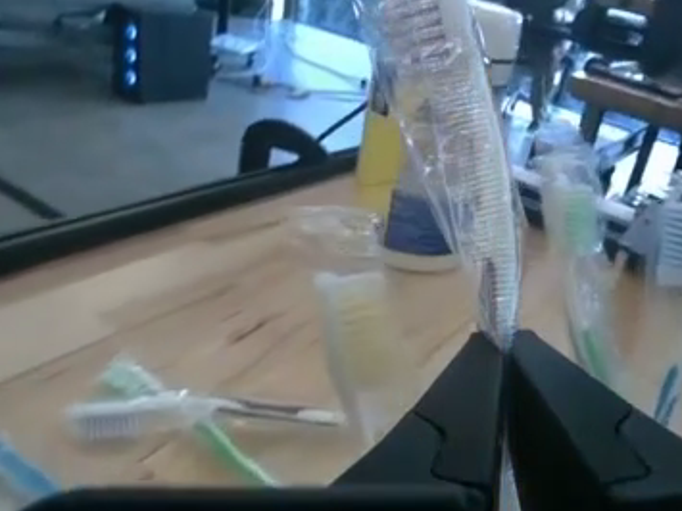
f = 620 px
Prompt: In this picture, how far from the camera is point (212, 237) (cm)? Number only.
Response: 53

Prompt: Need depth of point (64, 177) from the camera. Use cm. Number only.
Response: 260

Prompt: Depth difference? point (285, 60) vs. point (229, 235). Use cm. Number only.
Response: 440

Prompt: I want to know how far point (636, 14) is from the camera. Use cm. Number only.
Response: 29

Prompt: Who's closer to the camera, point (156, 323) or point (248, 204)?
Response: point (156, 323)

